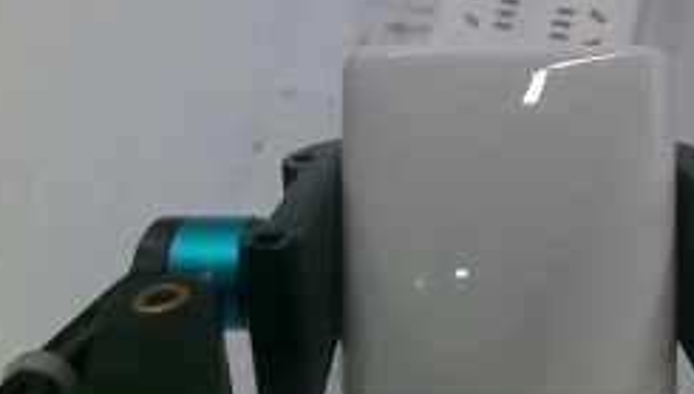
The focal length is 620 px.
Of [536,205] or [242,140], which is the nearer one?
[536,205]

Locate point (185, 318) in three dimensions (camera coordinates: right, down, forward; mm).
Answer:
(-17, 13, 71)

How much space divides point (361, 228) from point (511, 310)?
2.5 centimetres

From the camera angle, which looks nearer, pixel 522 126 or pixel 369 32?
pixel 522 126

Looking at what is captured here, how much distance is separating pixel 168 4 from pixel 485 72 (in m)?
0.304

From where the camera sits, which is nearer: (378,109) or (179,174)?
(378,109)

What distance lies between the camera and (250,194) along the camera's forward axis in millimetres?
306

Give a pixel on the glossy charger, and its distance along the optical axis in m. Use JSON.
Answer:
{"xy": [505, 225], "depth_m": 0.088}

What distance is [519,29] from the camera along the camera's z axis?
26.1cm

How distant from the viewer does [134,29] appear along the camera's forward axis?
1.166ft

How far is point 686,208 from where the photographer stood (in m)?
0.084

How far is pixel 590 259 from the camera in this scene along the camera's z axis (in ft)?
0.280

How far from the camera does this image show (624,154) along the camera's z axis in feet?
0.277

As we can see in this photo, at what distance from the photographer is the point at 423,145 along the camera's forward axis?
9.0 cm

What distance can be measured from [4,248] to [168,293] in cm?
29.8

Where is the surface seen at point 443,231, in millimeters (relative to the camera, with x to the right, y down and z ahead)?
(14, 5, 89)

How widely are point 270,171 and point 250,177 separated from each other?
0.034 ft

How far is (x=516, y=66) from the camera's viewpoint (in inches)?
3.45
